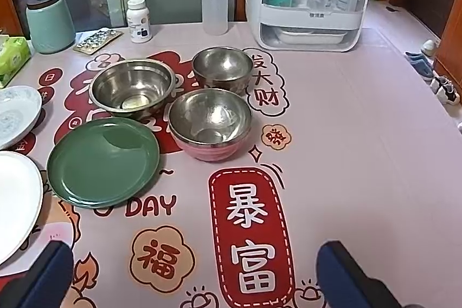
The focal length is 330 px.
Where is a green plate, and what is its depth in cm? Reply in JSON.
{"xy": [102, 160], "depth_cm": 49.6}
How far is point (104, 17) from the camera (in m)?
0.81
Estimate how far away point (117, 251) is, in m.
0.40
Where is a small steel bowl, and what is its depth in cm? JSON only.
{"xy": [223, 69], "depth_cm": 59.3}
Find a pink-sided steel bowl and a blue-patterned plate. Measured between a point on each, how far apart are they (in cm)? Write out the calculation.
Pink-sided steel bowl: at (209, 123), depth ~ 49.9 cm
Blue-patterned plate: at (2, 117), depth ~ 58.2 cm
Offset across the image ~ 40.7 cm
Depth offset = 58.2 - 49.9 = 8.3 cm
Total distance = sqrt(offset across the image**2 + depth offset**2) = sqrt(40.7**2 + 8.3**2) = 41.5 cm
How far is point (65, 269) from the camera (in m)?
0.11
